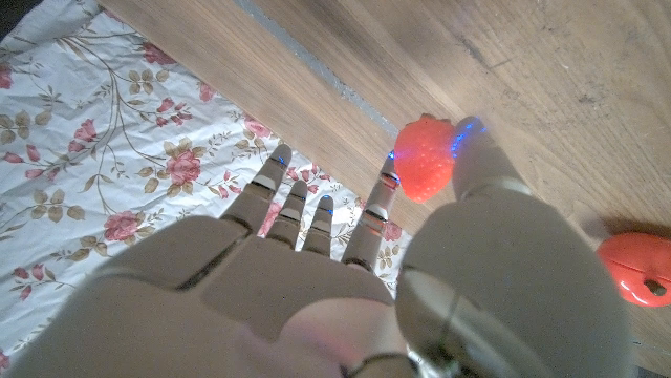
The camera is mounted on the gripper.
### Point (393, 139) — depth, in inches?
approximately 11 inches

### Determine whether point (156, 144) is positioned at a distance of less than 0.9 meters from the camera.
yes

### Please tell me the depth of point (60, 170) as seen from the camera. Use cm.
approximately 37 centimeters

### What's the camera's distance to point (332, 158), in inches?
approximately 17 inches

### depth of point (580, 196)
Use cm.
approximately 22 centimeters

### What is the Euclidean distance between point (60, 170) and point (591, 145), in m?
approximately 0.65 meters

